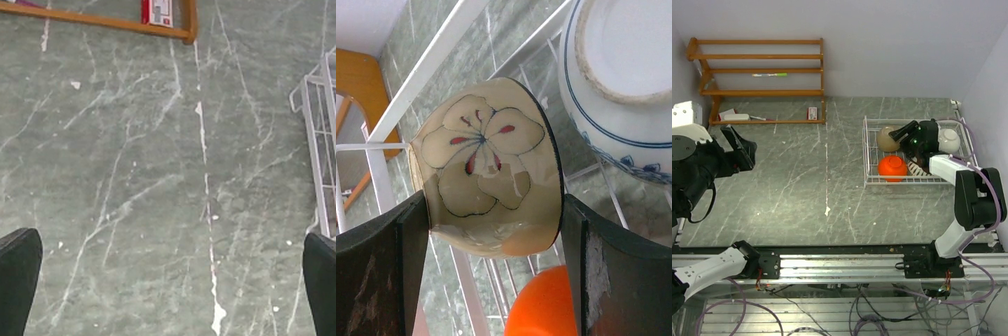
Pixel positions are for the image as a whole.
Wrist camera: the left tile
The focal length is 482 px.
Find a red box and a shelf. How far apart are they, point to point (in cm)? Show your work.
Red box: pixel (158, 5), depth ≈ 71.7 cm
Shelf: pixel (89, 19), depth ≈ 68.7 cm
Gap across the image ≈ 10.2 cm
Depth gap = 71.7 − 68.7 = 3.0 cm
Distance = √(gap across the image² + depth gap²) = √(10.2² + 3.0²) = 10.6 cm
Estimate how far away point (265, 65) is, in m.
0.772
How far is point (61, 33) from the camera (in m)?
0.675
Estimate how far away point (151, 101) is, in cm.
68.1
